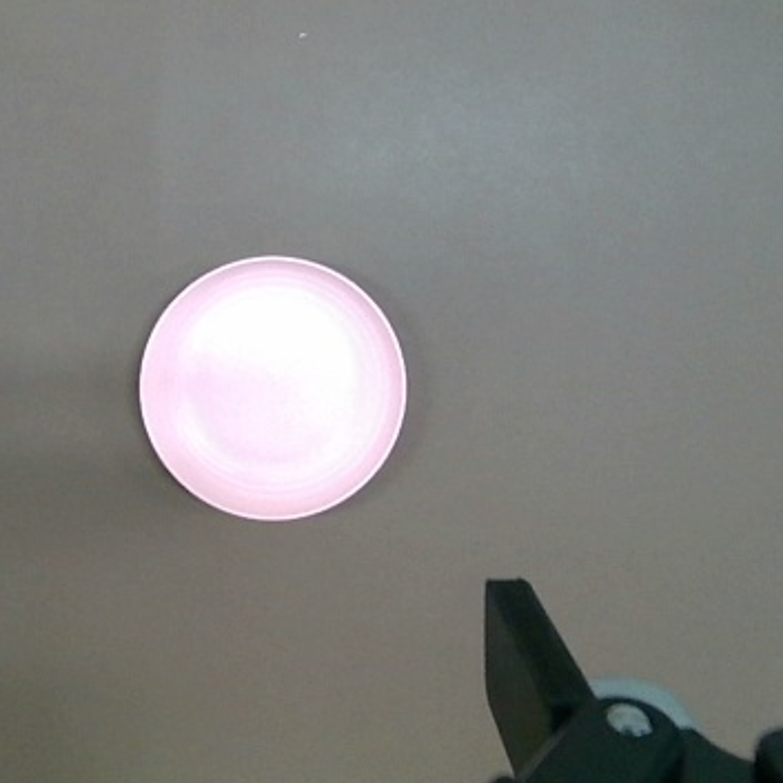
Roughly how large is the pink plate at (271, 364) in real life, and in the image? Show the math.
True span ~ 19.6 cm
Edge pixels: (140, 389), (404, 389)
Apparent span = 404 - 140 = 264 px
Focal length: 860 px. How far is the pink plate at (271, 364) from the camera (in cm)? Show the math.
Depth = focal length * true span / apparent span = 860 * 19.6 / 264 = 63.8 cm
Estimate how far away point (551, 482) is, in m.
0.664
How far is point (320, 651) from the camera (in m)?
0.670
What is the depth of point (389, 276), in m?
0.654
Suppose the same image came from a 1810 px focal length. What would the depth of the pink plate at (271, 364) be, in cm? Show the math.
Depth = focal length * true span / apparent span = 1810 * 19.6 / 264 = 134.4 cm
